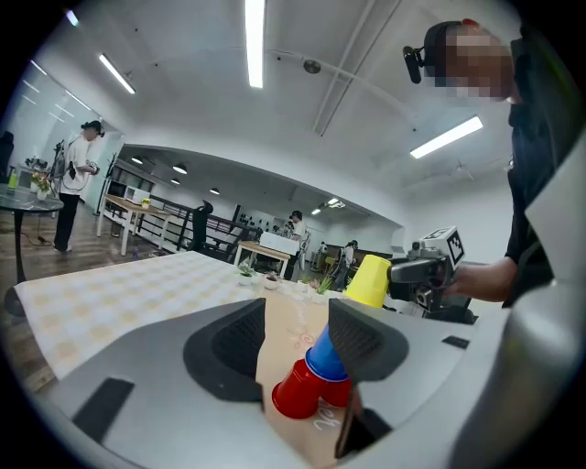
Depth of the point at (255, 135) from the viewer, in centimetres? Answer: approximately 250.4 centimetres
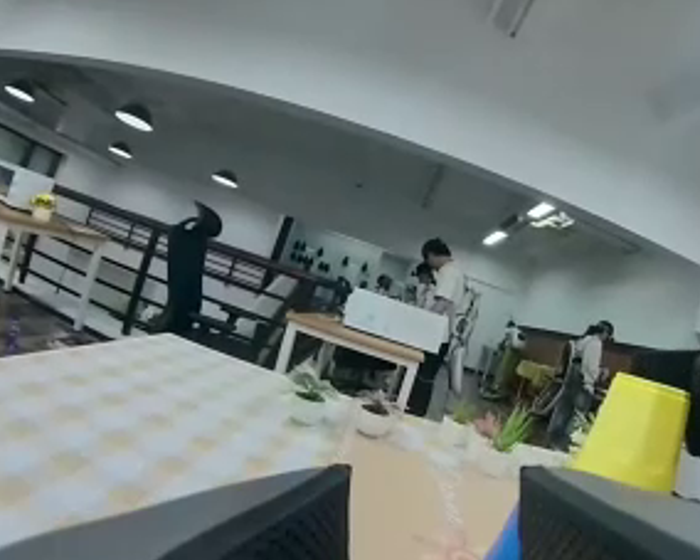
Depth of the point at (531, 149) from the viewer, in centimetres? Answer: approximately 254.7 centimetres
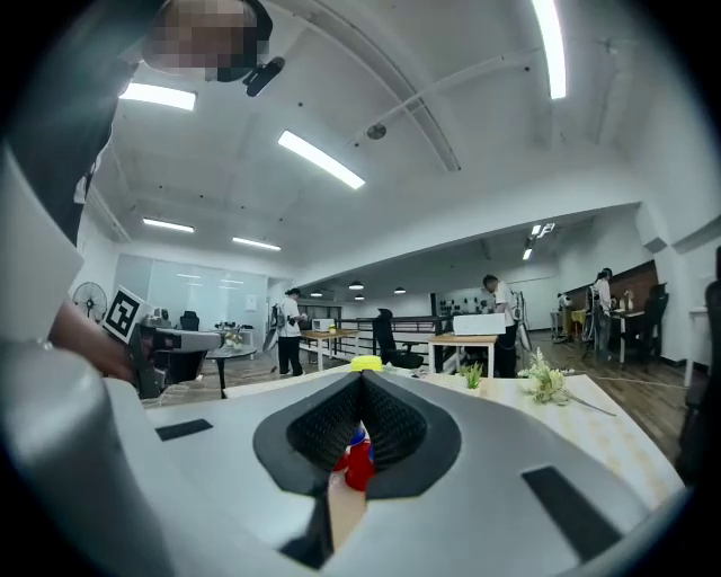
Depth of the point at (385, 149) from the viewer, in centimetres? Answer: approximately 229.6 centimetres
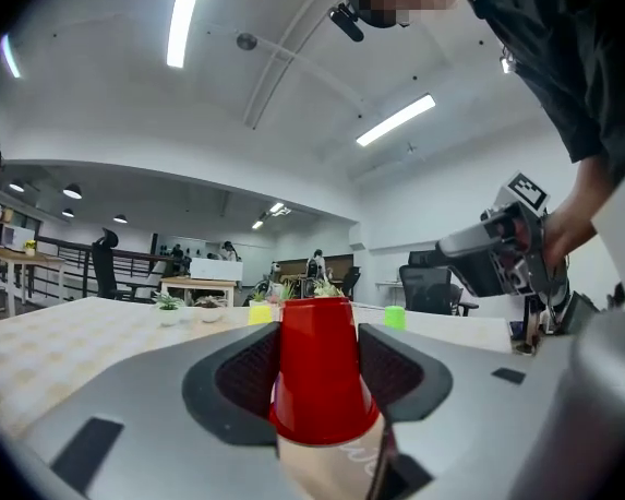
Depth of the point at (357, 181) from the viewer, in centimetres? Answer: approximately 396.5 centimetres
